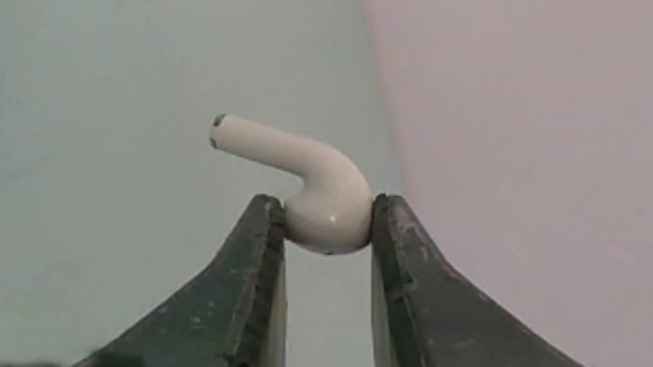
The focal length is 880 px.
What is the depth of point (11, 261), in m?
0.491
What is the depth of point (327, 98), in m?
0.749
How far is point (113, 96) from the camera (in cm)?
56.2
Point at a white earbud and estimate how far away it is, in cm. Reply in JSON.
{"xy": [327, 211], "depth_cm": 14.0}
